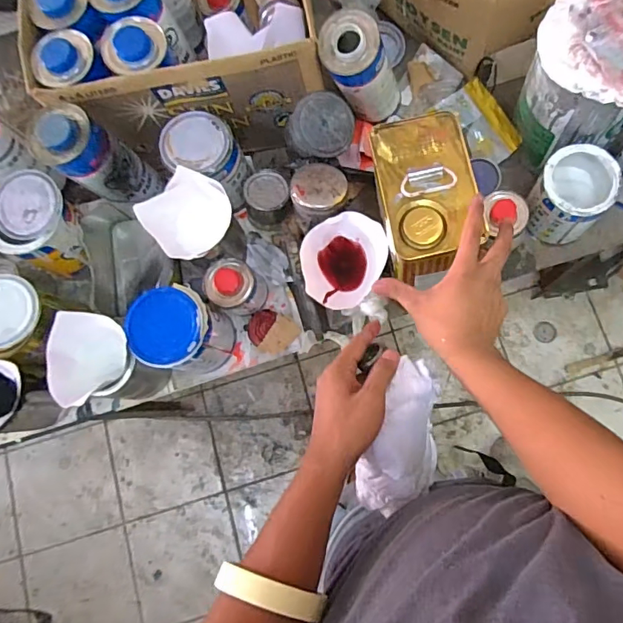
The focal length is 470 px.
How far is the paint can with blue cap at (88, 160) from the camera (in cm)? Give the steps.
Edge pixels: (37, 114), (144, 201)
True size ≈ 19.5 cm
Apparent size = √((144 - 37)² + (201 - 114)²) = 138 px
Distance = focal length × true size / apparent size = 470 × 19.5 / 138 = 66.4 cm
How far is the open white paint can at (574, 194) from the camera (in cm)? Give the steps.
Edge pixels: (572, 144), (572, 241)
True size ≈ 14.4 cm
Apparent size = 241 - 144 = 97 px
Distance = focal length × true size / apparent size = 470 × 14.4 / 97 = 69.8 cm
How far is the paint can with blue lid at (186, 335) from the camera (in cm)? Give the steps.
Edge pixels: (124, 329), (236, 329)
True size ≈ 15.9 cm
Apparent size = 236 - 124 = 112 px
Distance = focal length × true size / apparent size = 470 × 15.9 / 112 = 66.7 cm
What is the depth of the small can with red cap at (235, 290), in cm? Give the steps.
Edge pixels: (203, 286), (267, 286)
True size ≈ 9.7 cm
Apparent size = 267 - 203 = 64 px
Distance = focal length × true size / apparent size = 470 × 9.7 / 64 = 71.2 cm
